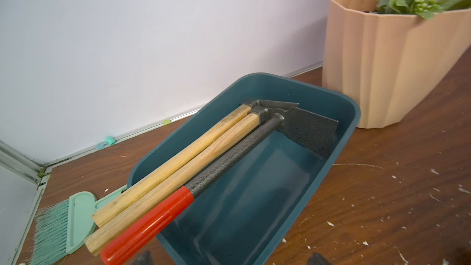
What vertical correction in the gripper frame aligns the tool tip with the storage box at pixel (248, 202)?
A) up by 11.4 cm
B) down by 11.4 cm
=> B)
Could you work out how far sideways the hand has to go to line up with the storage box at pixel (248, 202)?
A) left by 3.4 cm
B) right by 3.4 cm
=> B)
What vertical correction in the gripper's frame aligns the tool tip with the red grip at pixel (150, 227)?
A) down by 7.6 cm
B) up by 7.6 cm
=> A)
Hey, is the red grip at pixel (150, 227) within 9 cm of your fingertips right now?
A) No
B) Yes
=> A)
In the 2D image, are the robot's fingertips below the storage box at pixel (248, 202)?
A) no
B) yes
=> B)
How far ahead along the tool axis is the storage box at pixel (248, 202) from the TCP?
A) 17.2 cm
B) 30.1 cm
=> A)
